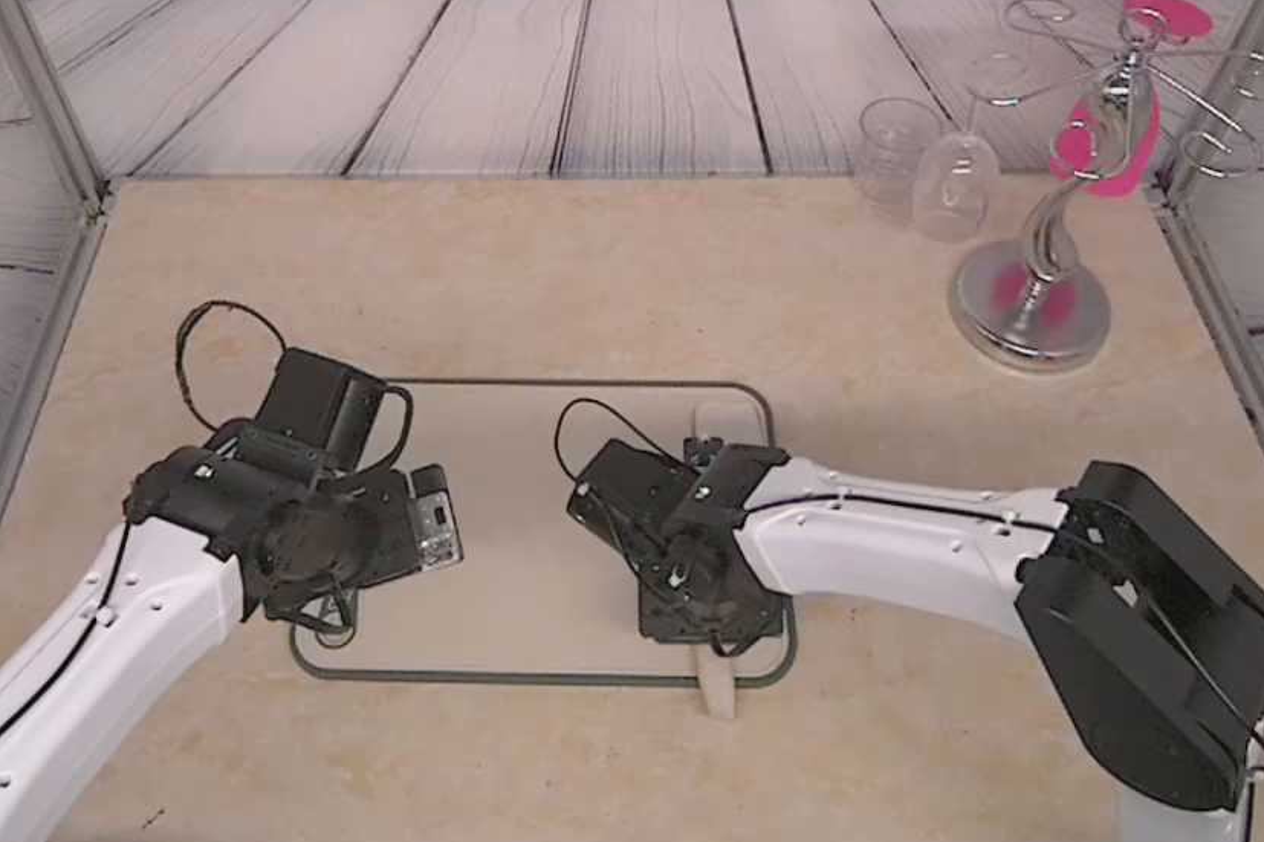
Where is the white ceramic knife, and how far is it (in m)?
(719, 677), 0.866 m
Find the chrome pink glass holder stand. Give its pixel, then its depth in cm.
(1014, 306), 111.8 cm
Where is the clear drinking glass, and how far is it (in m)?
(888, 130), 1.219 m
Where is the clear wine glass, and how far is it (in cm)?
(954, 179), 103.7 cm
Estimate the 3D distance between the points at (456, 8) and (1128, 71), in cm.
59.4
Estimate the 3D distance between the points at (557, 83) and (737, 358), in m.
0.34
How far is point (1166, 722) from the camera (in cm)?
47.6
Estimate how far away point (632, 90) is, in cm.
118.5
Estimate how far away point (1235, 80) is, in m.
1.14
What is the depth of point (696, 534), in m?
0.65
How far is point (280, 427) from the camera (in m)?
0.64
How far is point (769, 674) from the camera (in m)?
0.88
